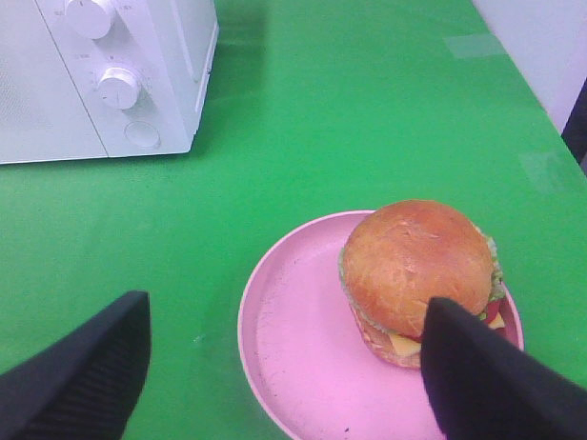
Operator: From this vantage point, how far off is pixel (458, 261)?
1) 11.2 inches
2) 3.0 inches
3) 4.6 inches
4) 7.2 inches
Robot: 1) 11.2 inches
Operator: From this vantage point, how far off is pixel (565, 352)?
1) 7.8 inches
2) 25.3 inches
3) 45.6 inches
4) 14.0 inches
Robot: 4) 14.0 inches
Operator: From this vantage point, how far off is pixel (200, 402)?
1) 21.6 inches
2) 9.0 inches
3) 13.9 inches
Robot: 3) 13.9 inches
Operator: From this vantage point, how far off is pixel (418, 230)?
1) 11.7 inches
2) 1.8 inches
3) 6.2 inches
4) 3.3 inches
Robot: 1) 11.7 inches
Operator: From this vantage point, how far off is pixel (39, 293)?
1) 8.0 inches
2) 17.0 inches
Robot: 2) 17.0 inches
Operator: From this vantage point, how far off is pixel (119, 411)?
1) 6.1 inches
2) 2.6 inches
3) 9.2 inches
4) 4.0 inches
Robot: 4) 4.0 inches
